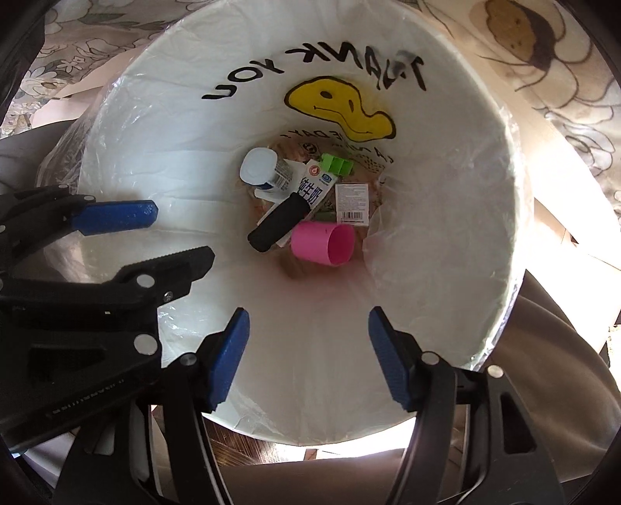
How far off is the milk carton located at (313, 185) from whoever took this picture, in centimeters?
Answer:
29.8 centimeters.
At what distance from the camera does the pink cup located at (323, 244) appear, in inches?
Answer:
It's roughly 10.8 inches from the lens.
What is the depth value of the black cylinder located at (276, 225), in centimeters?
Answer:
It's about 30.1 centimeters away.
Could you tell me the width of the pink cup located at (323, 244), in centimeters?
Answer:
About 5.0 centimeters, judging by the image.
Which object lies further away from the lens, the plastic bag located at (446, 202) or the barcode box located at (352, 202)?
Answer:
Looks like the barcode box.
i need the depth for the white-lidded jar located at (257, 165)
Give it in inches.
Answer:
It's about 10.0 inches away.
